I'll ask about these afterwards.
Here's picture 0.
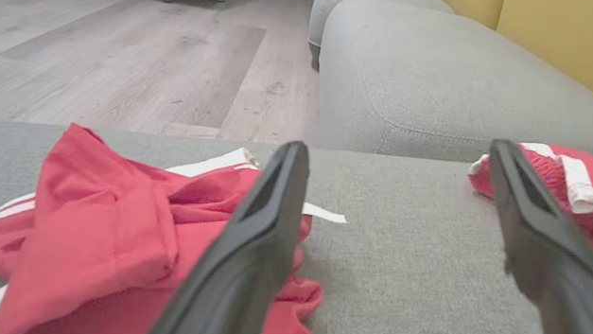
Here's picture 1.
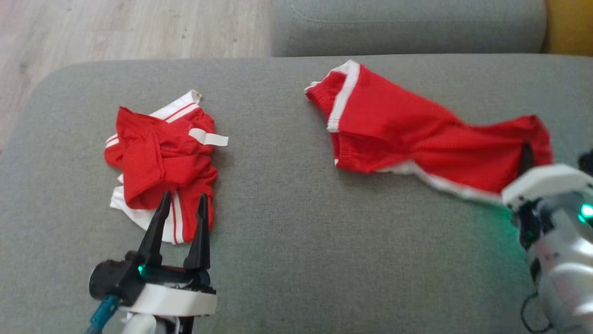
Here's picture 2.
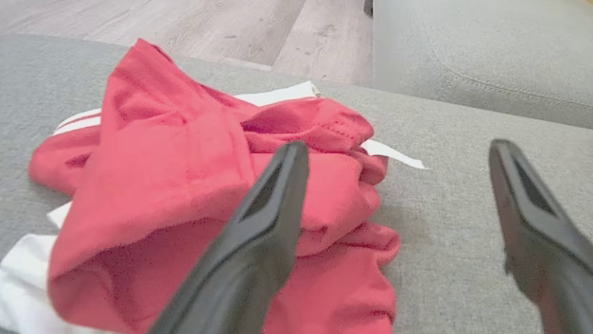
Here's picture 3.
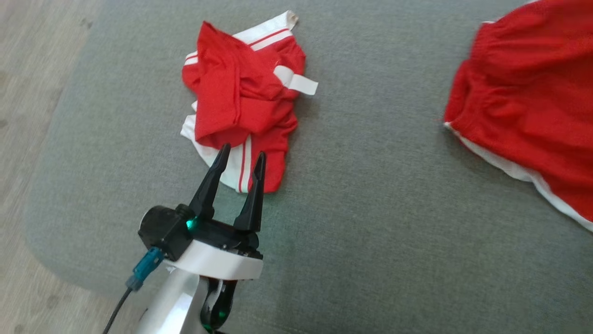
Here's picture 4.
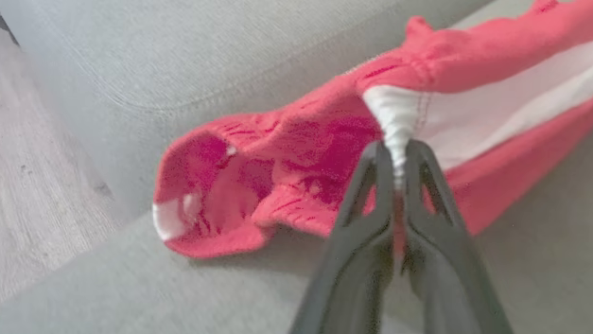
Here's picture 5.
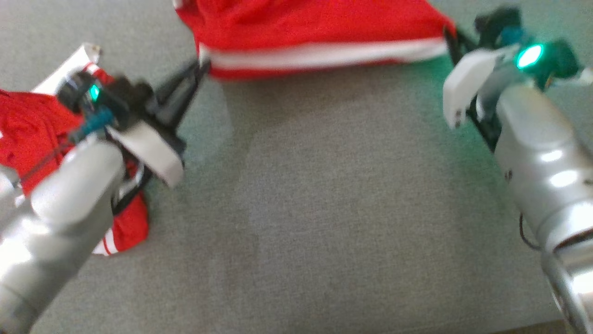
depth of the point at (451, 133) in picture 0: 624 mm
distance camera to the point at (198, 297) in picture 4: 217 mm
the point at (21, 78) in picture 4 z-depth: 1307 mm
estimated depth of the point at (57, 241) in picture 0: 209 mm
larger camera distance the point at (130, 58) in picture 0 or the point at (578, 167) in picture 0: the point at (130, 58) in picture 0
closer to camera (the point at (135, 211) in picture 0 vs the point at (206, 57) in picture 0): the point at (135, 211) in picture 0
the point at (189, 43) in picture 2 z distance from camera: 1301 mm
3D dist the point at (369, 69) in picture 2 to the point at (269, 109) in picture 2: 1158 mm
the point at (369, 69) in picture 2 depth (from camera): 1318 mm
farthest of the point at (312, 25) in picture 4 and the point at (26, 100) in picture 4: the point at (26, 100) in picture 4
